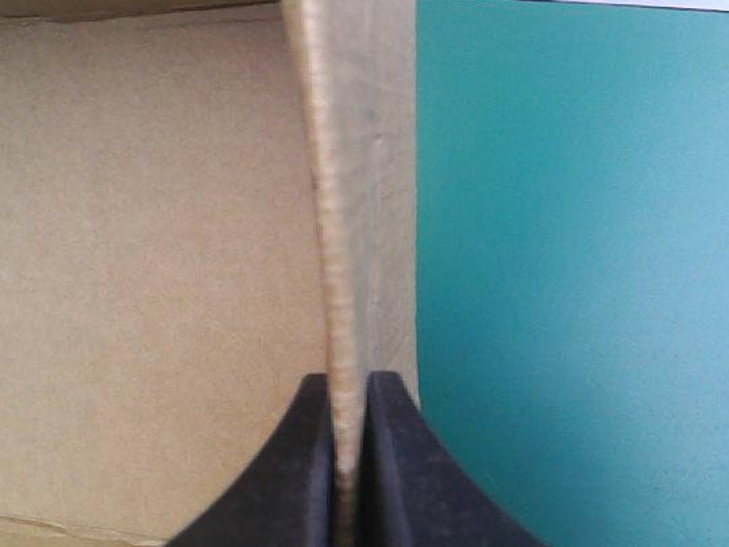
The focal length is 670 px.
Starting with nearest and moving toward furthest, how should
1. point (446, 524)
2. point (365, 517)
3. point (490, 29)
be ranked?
point (446, 524) → point (365, 517) → point (490, 29)

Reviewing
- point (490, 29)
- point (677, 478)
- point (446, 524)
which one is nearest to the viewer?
point (446, 524)

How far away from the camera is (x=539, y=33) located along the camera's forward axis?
1.647 ft

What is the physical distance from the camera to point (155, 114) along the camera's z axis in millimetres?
209

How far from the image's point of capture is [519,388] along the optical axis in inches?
16.29

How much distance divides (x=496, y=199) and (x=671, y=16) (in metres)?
0.173

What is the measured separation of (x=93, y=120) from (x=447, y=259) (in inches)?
11.45

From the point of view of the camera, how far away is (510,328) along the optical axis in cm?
42.9

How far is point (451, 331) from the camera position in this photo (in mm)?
443

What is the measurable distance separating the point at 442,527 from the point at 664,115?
0.431 metres

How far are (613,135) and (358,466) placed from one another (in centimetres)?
40.1

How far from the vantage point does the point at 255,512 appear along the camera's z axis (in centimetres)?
7.6

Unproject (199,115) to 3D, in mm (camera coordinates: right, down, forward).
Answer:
(-52, -49, 205)

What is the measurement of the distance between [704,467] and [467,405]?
0.424 ft

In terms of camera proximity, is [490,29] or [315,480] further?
[490,29]

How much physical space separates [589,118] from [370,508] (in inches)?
16.48

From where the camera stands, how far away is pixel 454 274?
0.458 metres

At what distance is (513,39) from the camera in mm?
508

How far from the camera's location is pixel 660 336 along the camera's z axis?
393 mm

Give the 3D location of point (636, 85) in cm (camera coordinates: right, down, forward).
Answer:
(18.4, -12.7, 45.5)

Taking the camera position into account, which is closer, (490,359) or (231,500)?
(231,500)

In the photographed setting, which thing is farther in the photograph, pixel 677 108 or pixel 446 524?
pixel 677 108

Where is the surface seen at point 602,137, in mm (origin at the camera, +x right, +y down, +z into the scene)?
(160, -92, 451)
